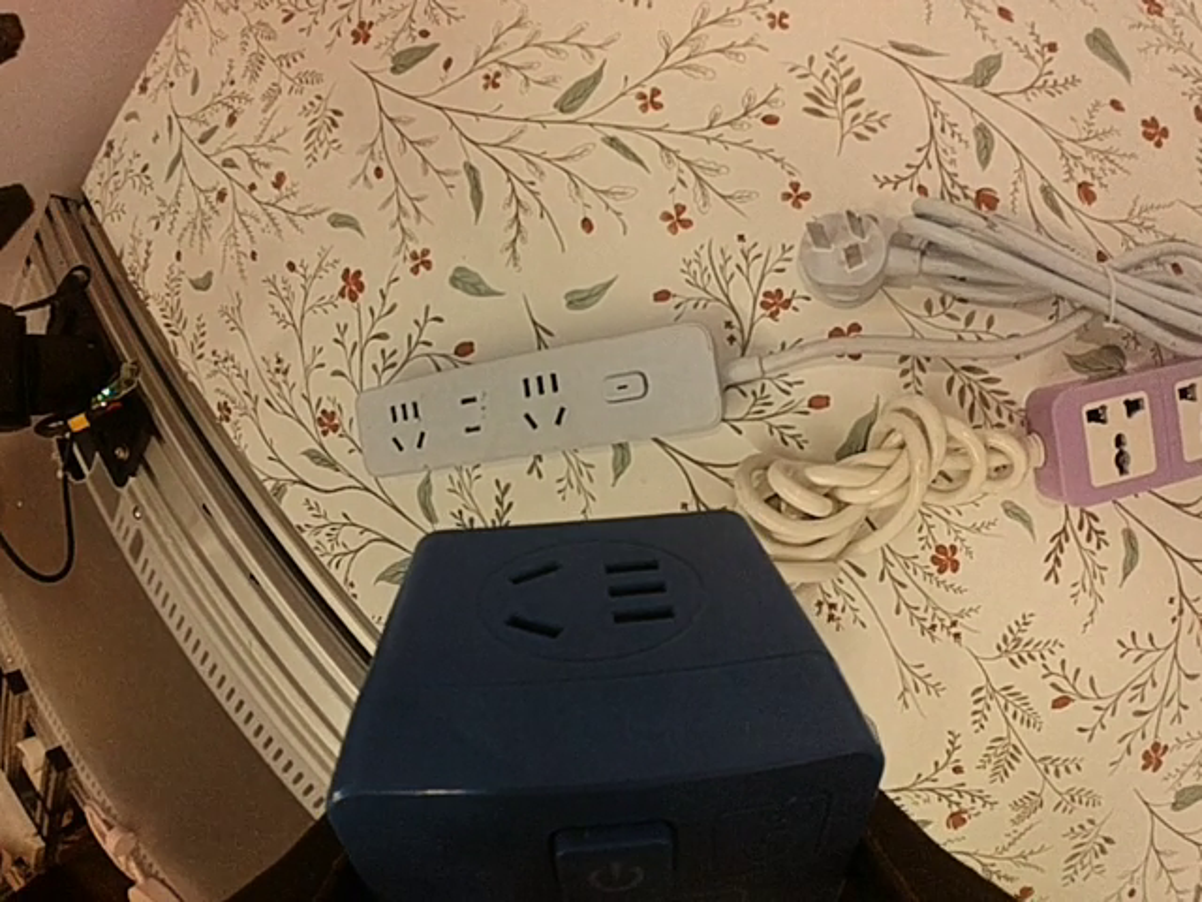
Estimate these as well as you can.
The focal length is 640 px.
If this photo were rotated 90 degrees counterclockwise, would the plug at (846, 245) end up nearer the top or bottom? -> top
Would someone who claims the plug lies right of the image centre be mistaken? -> no
